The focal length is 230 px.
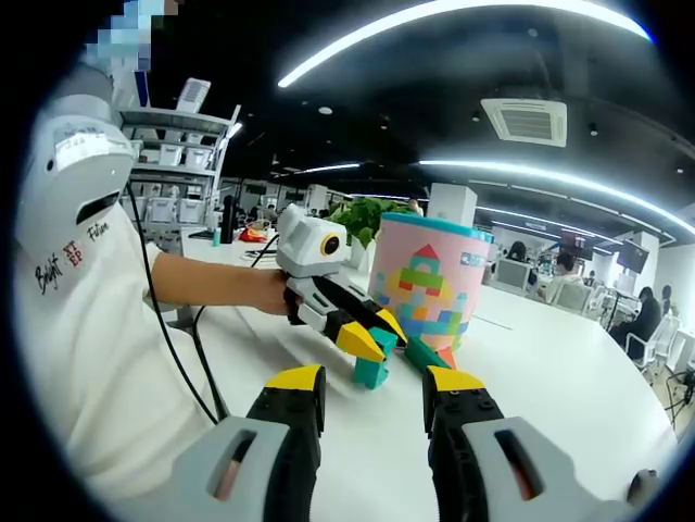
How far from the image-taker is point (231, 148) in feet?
14.211

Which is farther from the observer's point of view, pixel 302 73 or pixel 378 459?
pixel 302 73

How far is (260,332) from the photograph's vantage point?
30.5 cm

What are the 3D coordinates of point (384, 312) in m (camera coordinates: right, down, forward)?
(0.024, 0.057, 0.268)

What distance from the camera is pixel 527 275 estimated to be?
2.126m

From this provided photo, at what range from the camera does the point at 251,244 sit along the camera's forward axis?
1.052 meters

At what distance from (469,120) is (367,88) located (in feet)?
4.563

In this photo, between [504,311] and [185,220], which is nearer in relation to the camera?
[504,311]

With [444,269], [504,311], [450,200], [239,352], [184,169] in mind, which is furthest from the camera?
[450,200]

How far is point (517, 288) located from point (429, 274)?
8.402ft

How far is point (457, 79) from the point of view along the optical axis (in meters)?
1.636

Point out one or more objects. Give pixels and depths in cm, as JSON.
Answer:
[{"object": "teal block", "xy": [373, 364], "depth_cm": 22.1}, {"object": "tub", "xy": [432, 285], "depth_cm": 31.4}]

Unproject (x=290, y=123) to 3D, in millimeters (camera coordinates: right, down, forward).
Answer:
(-1373, -2614, 3468)

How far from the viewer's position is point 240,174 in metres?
4.615

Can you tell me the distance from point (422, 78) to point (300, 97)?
5.988 feet

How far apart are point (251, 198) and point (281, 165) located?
1.148m

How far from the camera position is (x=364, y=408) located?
0.653 feet

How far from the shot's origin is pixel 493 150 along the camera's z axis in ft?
9.479
